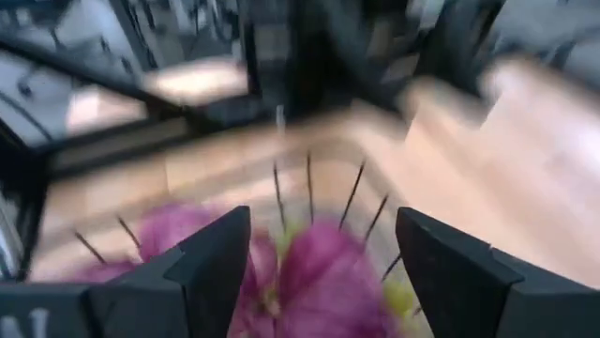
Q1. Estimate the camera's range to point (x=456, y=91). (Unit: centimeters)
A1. 18.0 centimeters

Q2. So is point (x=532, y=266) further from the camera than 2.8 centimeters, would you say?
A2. Yes

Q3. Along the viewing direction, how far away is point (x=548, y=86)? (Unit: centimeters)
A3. 47.2 centimeters

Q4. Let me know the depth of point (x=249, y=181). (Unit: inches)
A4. 14.9 inches

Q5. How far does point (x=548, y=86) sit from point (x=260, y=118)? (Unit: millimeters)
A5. 452 millimeters

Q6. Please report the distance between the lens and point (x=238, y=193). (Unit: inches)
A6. 14.5 inches

